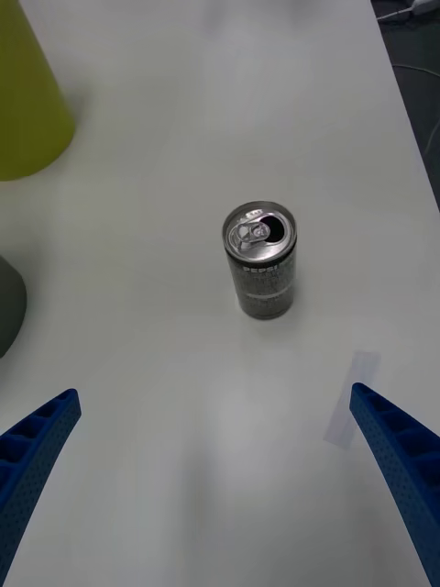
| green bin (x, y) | <27, 101> |
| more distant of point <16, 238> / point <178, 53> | point <178, 53> |
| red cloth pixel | not in this picture |
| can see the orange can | 0 |
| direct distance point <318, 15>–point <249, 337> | 51.2 centimetres |
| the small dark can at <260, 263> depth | 24.4 centimetres |
